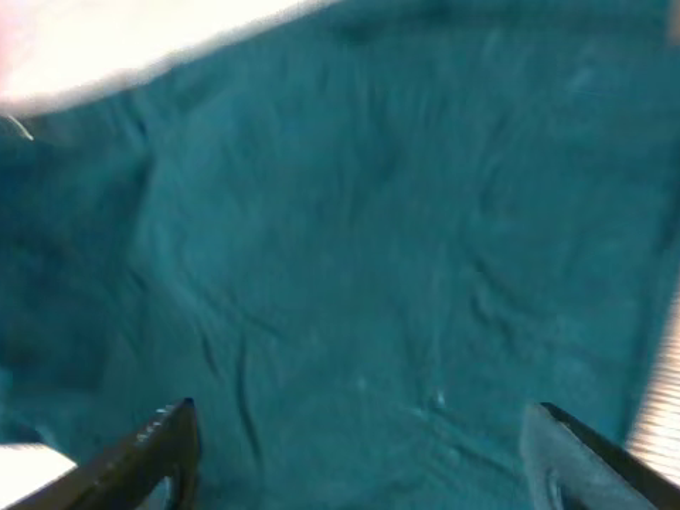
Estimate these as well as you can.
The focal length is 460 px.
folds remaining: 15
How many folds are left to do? There are 15 folds left.
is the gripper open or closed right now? Open, jaws wide apart
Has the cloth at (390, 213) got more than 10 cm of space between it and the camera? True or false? True.
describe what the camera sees A wrinkled dark teal piece of fabric fills most of the view, with two dark gripper fingers at the bottom edge and bits of a lighter surface around it.
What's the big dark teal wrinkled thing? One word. Fabric
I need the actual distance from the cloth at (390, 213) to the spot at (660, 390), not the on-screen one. 12.6 cm.
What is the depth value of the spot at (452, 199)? 19.5 cm.
